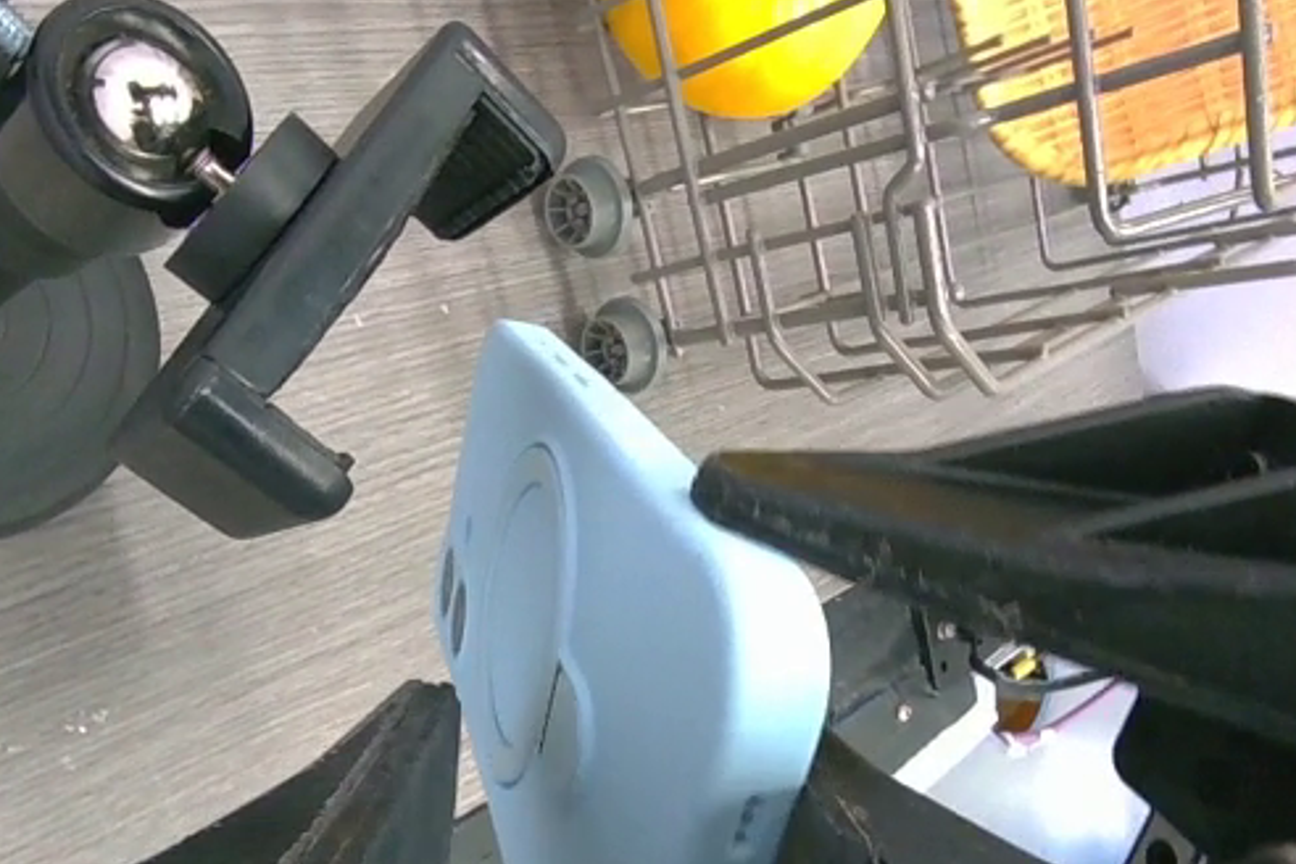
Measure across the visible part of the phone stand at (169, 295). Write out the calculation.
True size ~ 6.2 cm
Edge pixels: (169, 6), (169, 496)
Apparent size = 496 - 6 = 490 px
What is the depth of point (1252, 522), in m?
0.114
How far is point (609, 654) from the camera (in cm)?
12.4
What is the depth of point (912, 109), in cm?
27.7
